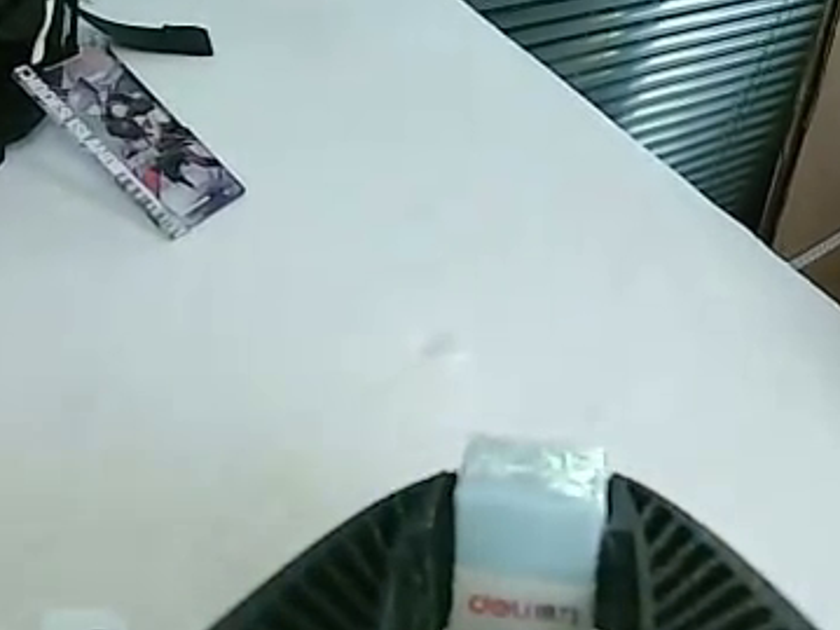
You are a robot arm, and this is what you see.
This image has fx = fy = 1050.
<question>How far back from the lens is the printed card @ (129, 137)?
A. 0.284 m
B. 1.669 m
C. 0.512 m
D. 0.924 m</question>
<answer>C</answer>
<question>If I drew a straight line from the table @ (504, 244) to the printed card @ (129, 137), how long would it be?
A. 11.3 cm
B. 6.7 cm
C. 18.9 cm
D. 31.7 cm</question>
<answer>C</answer>
